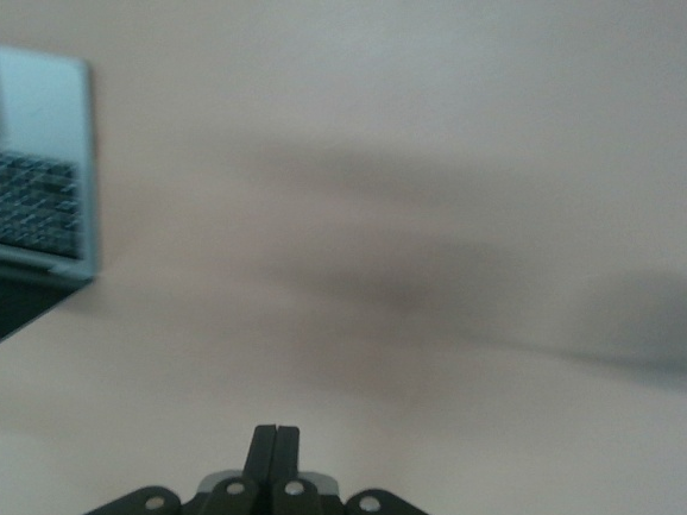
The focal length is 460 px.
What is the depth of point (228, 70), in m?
0.392
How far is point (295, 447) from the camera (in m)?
0.142
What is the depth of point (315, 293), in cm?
46.9
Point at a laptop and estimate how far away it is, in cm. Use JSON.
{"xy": [12, 244], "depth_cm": 48.0}
